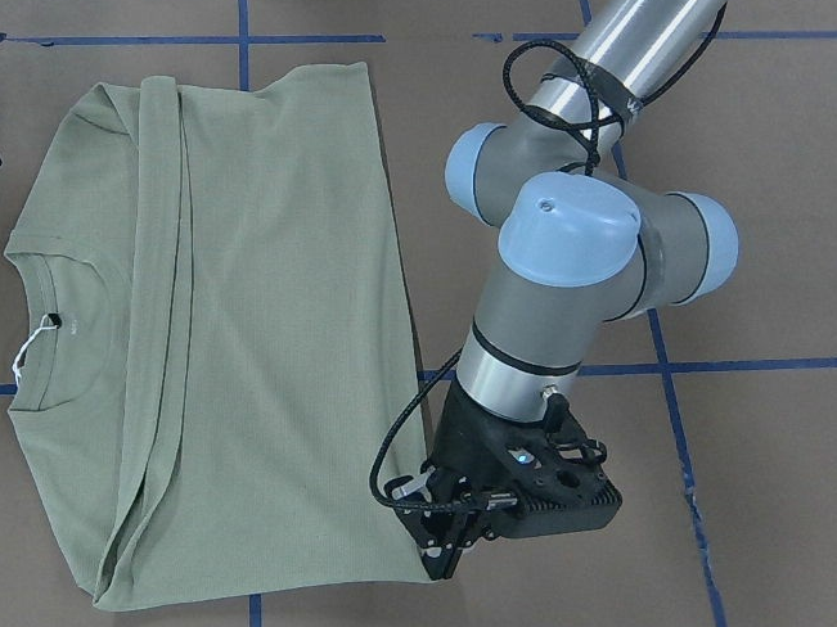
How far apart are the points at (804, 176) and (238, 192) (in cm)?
61.1
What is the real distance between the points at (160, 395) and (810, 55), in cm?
82.5
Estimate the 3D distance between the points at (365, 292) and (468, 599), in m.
0.289
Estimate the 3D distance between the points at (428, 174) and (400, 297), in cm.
15.2
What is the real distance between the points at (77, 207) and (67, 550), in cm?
33.4
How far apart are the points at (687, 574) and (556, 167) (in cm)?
39.3
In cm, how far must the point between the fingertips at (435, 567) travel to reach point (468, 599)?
8.0
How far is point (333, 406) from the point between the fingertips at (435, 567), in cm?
17.1
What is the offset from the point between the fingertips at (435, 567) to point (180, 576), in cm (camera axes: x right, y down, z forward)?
-20.8, 2.2, 4.4
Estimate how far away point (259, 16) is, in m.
1.013
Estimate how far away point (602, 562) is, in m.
0.779
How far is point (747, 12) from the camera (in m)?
1.052
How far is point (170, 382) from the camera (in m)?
0.819
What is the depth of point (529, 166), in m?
0.666
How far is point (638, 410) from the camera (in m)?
0.842
